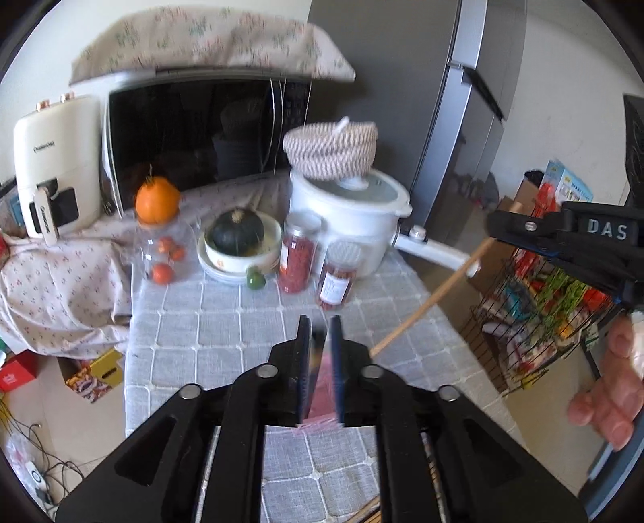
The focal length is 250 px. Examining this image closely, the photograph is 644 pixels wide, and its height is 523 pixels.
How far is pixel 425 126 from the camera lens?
1.666 ft

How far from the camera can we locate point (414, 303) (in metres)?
0.493

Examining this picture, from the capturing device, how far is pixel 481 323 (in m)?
0.608

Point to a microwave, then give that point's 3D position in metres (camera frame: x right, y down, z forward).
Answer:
[193, 133], at (-0.249, -0.253, 0.389)

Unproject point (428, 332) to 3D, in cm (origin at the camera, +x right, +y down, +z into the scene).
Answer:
(20.7, 13.6, 43.9)

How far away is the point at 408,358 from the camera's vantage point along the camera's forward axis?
392 mm

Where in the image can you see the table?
(221, 342)

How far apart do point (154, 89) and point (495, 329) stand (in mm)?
952

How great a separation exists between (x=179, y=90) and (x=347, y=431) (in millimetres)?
615

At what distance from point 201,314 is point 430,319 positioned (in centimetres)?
43.8

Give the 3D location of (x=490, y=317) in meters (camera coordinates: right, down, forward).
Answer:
(0.482, 0.155, 0.580)

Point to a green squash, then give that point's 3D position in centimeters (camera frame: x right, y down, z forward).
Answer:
(238, 237), at (-14.8, -4.5, 42.1)

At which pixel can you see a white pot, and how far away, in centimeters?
(346, 217), 40.3 centimeters

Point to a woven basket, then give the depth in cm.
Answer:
[330,149], 37.4 cm

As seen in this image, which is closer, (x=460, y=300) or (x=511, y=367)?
(x=511, y=367)

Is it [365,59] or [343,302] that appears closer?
[343,302]

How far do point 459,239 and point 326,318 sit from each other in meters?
1.280

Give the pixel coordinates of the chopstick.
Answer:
(423,310)

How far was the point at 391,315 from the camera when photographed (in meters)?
0.462

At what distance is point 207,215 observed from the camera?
53.6cm

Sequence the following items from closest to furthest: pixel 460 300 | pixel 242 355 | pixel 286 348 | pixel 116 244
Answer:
pixel 286 348, pixel 242 355, pixel 116 244, pixel 460 300

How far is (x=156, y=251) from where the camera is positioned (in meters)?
0.390

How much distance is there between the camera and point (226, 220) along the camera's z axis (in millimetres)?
426
